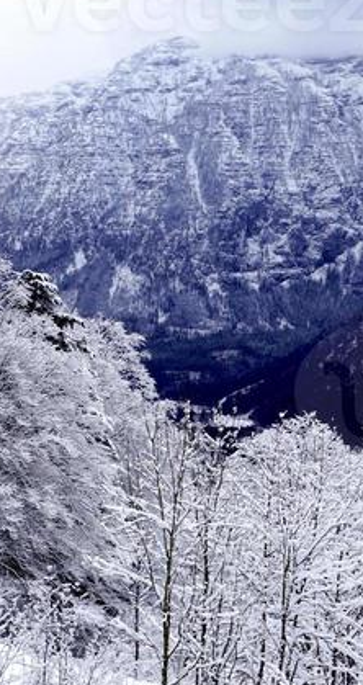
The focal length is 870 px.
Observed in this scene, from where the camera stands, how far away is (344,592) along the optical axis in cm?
2459

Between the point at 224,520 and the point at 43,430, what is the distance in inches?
374

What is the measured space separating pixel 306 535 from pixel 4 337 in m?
10.6

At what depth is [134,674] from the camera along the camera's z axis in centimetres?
2355

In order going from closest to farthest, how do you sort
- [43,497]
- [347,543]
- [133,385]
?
1. [347,543]
2. [43,497]
3. [133,385]

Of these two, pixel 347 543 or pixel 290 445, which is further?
pixel 290 445

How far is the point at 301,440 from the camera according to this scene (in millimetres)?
29563

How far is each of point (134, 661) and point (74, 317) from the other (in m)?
16.8

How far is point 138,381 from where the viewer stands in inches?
1727

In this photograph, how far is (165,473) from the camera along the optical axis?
1881 cm

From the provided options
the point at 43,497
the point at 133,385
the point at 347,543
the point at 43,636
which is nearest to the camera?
the point at 43,636

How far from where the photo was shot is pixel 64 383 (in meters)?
28.2

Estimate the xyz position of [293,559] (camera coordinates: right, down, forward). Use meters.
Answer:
(2.64, 5.17, 20.39)

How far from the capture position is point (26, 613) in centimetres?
2056

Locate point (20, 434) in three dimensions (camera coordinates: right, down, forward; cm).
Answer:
(-491, 281, 2593)

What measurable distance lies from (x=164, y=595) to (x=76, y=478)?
12576 millimetres

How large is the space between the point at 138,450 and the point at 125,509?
16511mm

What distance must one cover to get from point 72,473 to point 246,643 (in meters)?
9.40

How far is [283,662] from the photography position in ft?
63.9

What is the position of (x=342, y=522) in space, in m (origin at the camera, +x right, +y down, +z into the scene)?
(4.11, 4.64, 22.26)

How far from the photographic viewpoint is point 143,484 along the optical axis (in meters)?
22.2

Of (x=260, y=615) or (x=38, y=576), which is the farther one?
(x=38, y=576)

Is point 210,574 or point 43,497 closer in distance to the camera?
point 210,574
